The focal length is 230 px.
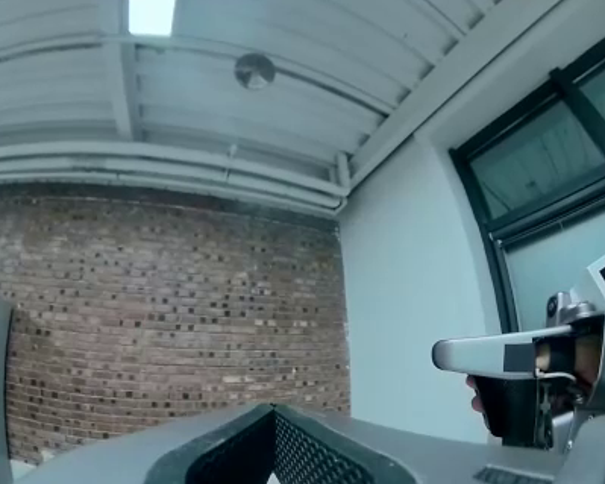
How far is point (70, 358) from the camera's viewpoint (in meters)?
0.847

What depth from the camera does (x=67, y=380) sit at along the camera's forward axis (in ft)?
2.553

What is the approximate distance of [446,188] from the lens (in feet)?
4.323

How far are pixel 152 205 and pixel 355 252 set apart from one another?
168.6 centimetres

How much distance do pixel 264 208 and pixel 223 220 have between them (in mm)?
391

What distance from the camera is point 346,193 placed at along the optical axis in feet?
6.242

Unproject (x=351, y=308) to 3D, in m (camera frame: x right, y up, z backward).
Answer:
(0.423, -0.556, -1.890)

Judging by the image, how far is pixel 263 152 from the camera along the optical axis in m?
1.933

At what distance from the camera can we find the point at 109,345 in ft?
3.318

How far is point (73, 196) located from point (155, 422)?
175.4 centimetres

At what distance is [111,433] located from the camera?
2.519 ft

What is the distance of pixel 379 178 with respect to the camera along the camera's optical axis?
1885 mm

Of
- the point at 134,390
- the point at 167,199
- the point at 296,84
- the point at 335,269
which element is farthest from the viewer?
the point at 335,269

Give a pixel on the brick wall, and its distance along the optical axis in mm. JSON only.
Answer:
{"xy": [163, 319], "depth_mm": 1242}

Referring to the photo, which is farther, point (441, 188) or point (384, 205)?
point (384, 205)

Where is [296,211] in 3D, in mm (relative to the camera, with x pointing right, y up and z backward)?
(-53, 280, -2144)

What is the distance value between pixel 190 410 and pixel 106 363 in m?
0.616

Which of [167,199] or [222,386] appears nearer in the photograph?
[222,386]
